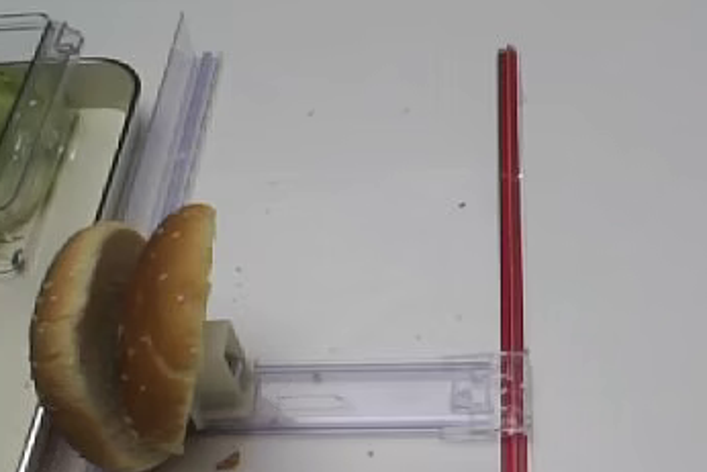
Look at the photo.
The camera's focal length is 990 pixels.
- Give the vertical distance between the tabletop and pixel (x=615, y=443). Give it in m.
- 0.000 meters
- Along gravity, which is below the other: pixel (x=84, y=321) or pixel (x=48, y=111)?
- Pixel (x=48, y=111)
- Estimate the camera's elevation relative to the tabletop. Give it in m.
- 0.334 meters
